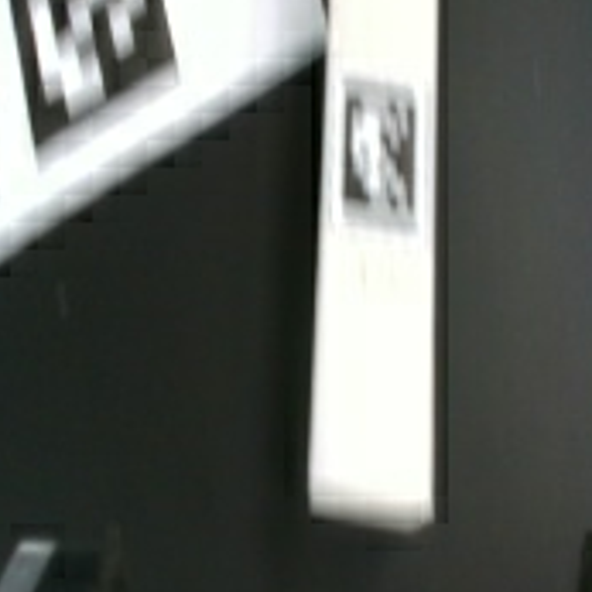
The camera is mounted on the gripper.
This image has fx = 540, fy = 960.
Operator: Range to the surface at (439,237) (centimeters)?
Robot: The camera is 17.3 centimeters from the surface at (439,237).
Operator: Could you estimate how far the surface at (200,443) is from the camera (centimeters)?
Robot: 16.3 centimeters.
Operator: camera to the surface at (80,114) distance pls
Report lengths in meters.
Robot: Looks like 0.178 meters.
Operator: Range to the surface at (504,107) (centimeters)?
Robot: Around 17.9 centimeters.
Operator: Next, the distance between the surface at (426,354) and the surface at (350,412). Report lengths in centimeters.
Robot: roughly 2.1 centimeters
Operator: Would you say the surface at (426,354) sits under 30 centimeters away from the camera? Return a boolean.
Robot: True
